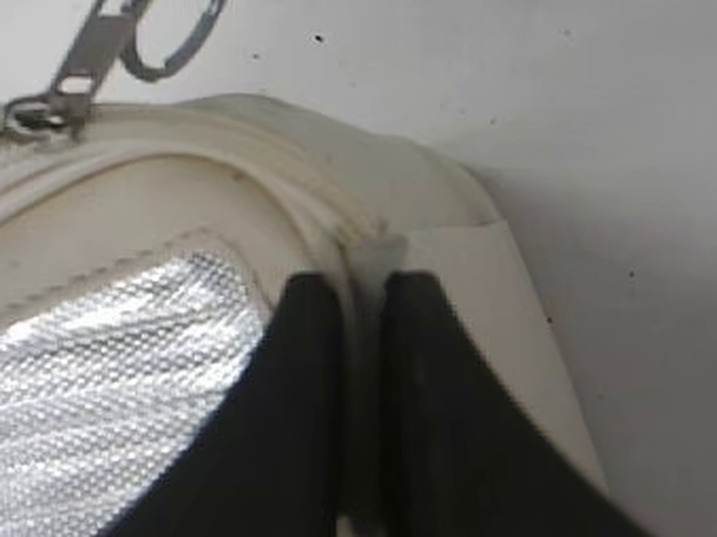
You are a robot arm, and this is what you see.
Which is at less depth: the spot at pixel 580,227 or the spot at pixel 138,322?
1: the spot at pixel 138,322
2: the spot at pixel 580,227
1
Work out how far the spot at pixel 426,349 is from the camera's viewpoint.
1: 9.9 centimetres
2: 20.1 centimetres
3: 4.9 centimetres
1
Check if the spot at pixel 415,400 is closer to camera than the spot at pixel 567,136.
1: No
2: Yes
2
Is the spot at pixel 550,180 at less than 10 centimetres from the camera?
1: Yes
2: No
2
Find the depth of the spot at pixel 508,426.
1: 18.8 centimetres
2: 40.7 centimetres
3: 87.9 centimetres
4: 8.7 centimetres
4
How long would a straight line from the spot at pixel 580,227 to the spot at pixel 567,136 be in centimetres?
2.1 centimetres.
